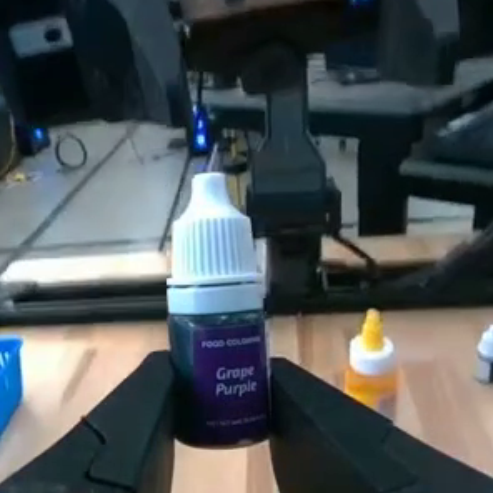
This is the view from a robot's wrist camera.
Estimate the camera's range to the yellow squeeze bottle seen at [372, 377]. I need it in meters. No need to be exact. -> 0.35 meters
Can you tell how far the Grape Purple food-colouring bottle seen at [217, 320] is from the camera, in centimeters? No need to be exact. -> 9 centimeters
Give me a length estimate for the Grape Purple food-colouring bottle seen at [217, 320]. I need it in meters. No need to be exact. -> 0.05 meters
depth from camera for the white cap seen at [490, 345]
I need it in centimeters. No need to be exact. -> 43 centimeters
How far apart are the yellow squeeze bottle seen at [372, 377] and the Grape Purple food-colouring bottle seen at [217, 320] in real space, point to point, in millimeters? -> 287 millimeters
